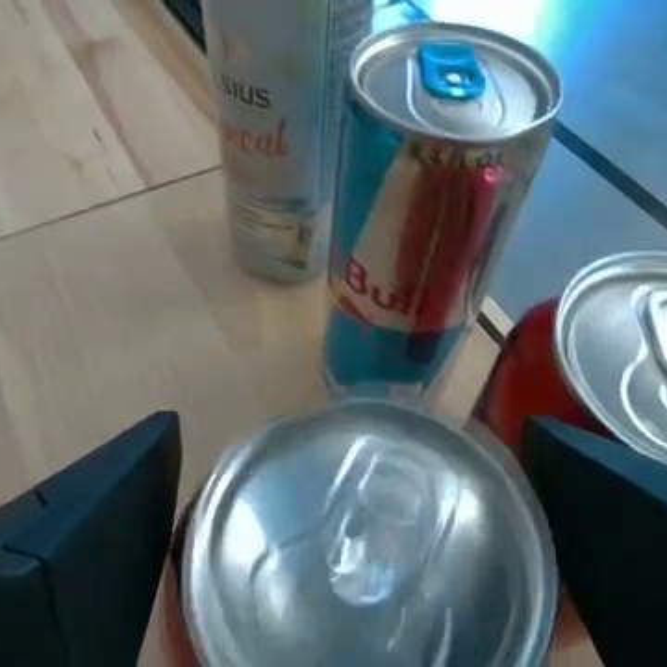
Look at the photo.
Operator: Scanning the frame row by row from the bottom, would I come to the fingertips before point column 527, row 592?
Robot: no
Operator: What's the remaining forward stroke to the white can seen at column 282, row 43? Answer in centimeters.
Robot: about 10.4 centimeters
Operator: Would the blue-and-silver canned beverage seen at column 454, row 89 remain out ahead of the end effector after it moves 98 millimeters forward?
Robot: no
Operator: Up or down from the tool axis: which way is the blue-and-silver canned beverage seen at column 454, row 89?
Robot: up
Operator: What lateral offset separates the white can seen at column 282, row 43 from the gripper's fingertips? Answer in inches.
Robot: left: 0.7 inches
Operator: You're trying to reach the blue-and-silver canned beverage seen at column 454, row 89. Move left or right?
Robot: right
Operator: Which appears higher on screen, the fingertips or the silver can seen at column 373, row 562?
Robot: the fingertips
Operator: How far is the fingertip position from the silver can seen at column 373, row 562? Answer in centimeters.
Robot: about 2.6 centimeters
